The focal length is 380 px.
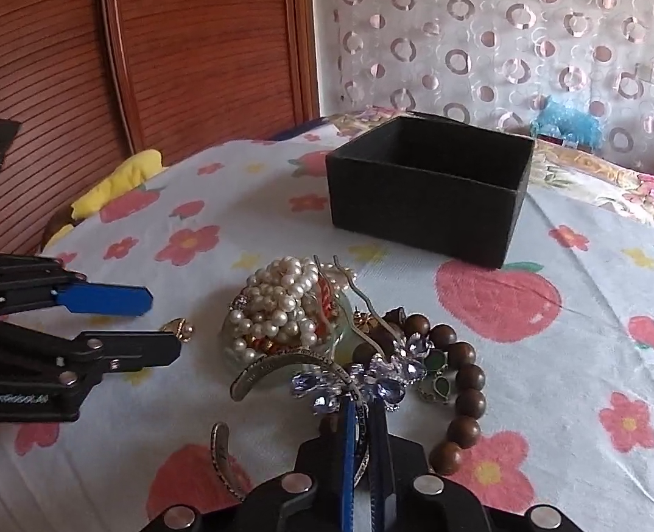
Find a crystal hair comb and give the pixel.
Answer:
(357, 382)

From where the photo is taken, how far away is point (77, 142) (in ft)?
2.367

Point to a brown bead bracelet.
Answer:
[466, 382]

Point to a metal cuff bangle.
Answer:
(223, 454)

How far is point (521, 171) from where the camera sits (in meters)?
0.279

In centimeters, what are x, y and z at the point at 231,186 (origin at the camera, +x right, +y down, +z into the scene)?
(-9.8, -8.2, 37.2)

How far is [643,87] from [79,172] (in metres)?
2.330

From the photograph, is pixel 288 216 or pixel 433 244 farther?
pixel 288 216

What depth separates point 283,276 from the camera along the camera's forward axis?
191 millimetres

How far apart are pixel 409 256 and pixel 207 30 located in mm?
1037

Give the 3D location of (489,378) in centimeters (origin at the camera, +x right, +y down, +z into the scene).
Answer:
(7.6, 5.2, 15.9)

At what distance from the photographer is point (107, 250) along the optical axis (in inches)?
11.91

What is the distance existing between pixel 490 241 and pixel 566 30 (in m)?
1.990

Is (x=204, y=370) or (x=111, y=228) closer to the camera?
(x=204, y=370)

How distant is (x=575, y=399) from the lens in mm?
141

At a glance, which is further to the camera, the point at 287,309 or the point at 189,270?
the point at 189,270

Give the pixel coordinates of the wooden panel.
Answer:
(28,59)

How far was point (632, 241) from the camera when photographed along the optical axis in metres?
0.244

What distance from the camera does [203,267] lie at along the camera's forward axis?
258 mm

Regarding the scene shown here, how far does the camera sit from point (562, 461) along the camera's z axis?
0.389 ft

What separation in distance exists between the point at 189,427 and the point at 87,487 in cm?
6.4
